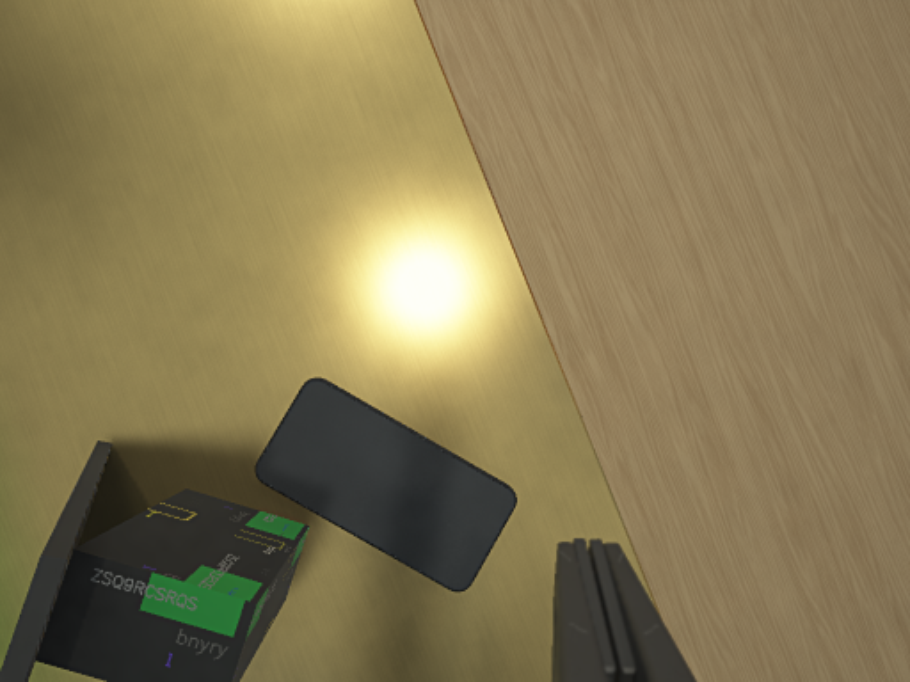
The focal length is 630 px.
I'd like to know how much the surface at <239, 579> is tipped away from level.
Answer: 90 degrees.
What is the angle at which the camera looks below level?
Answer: 86 degrees.
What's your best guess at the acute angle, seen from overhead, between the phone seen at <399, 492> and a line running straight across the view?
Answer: 30 degrees.
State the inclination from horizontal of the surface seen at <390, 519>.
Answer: 0 degrees.
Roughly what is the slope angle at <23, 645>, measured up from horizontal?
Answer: 22 degrees.
